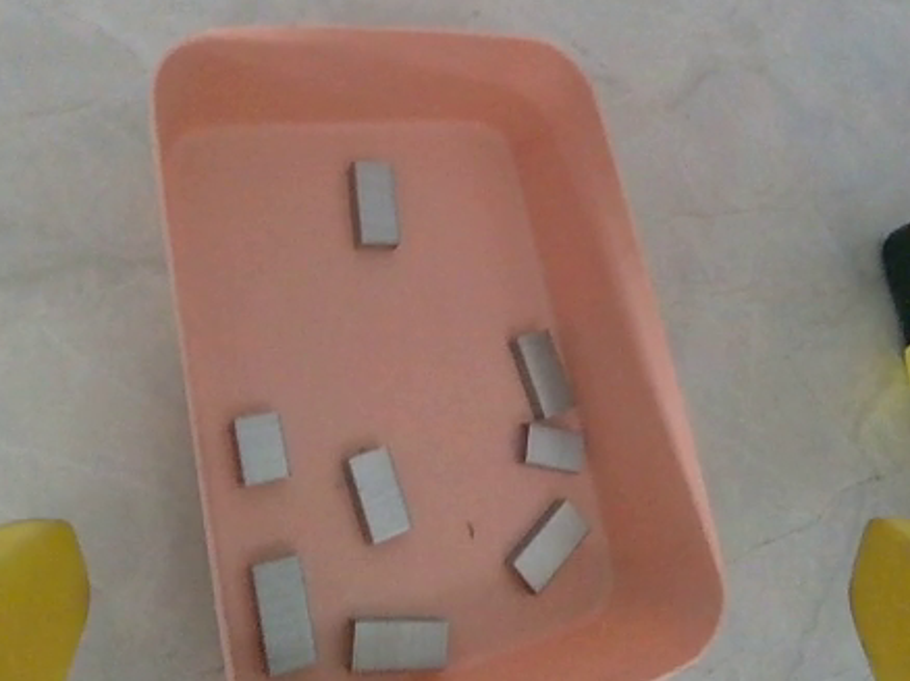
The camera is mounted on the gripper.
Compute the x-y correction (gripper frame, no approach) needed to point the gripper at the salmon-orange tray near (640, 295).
right 53 mm, then down 45 mm
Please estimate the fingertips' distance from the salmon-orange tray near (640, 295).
160 mm
